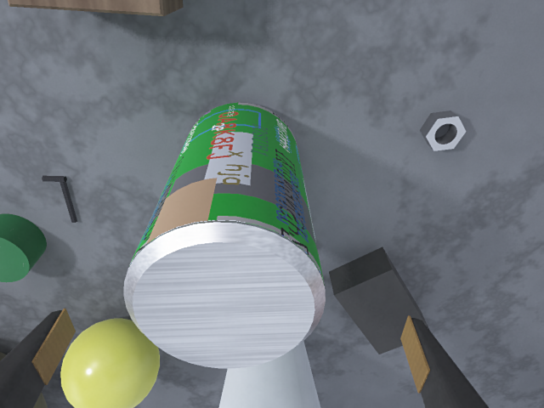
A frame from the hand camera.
Judging from the image, how far is the block at pixel (375, 298) from the ball at pixel (110, 366)?
Roughly 18.3cm.
Judging from the image, how far is the nut at pixel (450, 134) from the hex key at pixel (65, 194)?
Roughly 23.4cm.
Judging from the image, how far is the cup at pixel (272, 383) from the surface at (86, 97)?
Roughly 20.6cm.
Judging from the image, how far is the surface at (172, 150) from the can at pixel (229, 246)?
Roughly 13.2cm.
Judging from the image, how far is the cylinder at pixel (19, 246) from the surface at (331, 390)?
Roughly 29.0cm.
Judging from the image, how far is the surface at (73, 50) from the surface at (542, 270)?
Roughly 34.2cm.
Is the block at pixel (375, 298) in front of the can at pixel (229, 246), as seen from the camera? True or false?
False.
